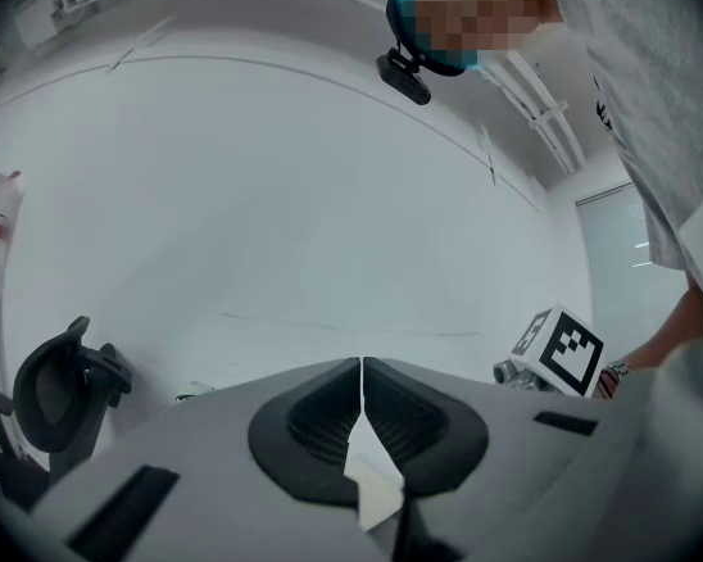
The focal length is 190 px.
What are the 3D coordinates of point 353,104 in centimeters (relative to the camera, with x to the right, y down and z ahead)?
(0.2, -81.0, 68.7)

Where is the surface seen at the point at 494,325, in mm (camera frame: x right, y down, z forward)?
(731, 240, 849)

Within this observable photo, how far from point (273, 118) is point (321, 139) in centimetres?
20.2

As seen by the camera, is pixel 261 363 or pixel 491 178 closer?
pixel 261 363

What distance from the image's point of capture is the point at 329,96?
2.119ft

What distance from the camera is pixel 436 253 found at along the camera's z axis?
0.751 metres

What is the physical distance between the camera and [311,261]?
0.574 metres

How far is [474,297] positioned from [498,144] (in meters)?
1.535

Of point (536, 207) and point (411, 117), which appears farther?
point (536, 207)

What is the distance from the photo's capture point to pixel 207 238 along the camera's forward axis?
474mm

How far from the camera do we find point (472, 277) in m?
0.818

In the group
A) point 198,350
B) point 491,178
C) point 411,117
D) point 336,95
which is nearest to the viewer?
point 198,350

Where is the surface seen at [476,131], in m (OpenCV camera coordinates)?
(1.018, -1.206, 1.132)

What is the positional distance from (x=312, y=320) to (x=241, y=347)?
21.2cm

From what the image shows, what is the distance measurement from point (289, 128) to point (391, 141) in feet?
1.483

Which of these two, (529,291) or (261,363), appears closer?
(261,363)

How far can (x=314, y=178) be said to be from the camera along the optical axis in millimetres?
599

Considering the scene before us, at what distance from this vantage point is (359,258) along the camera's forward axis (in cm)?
63.0

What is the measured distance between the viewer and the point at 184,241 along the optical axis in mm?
449

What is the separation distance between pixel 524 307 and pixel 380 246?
1093 millimetres

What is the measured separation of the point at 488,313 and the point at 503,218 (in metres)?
0.658

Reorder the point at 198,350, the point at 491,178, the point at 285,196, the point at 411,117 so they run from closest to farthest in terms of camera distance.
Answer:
the point at 198,350 → the point at 285,196 → the point at 411,117 → the point at 491,178

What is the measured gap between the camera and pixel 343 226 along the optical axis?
2.034 ft
